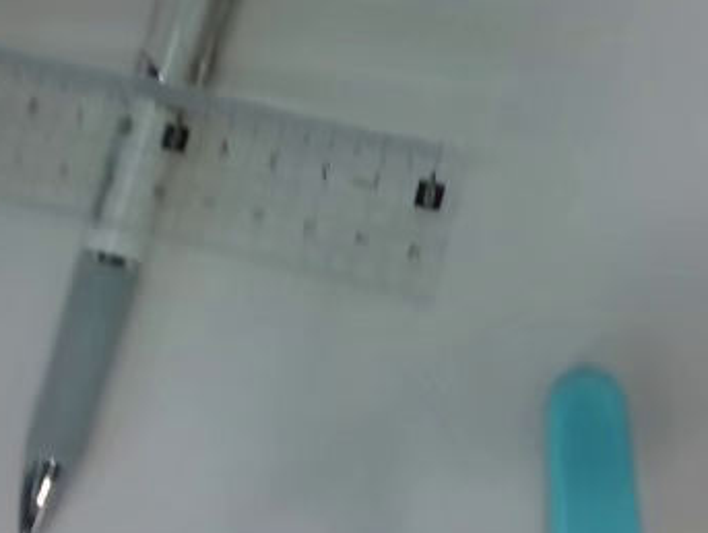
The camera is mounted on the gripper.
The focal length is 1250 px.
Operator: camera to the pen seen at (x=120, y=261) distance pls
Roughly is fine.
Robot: 24 cm.
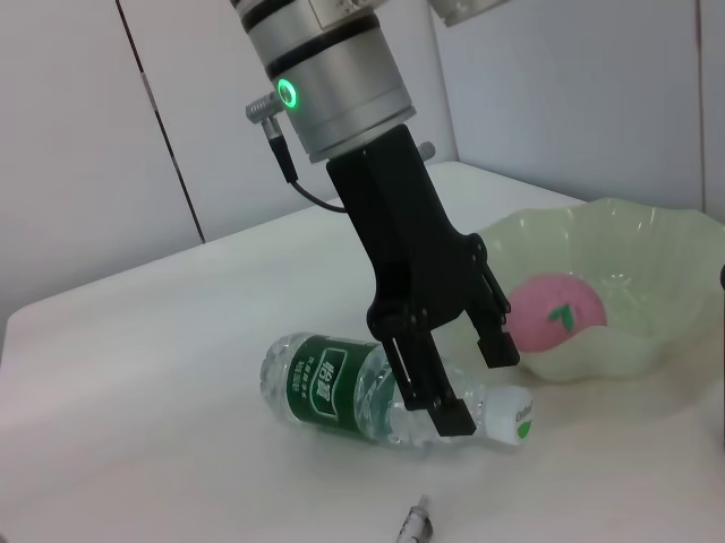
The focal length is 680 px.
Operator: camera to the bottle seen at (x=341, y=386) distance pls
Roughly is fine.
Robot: 42 cm.
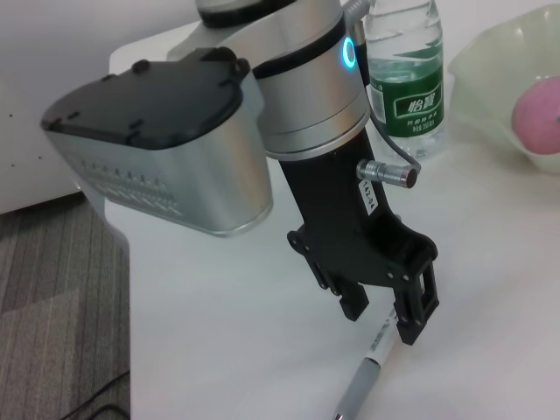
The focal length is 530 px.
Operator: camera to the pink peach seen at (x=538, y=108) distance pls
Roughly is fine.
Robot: 41 cm.
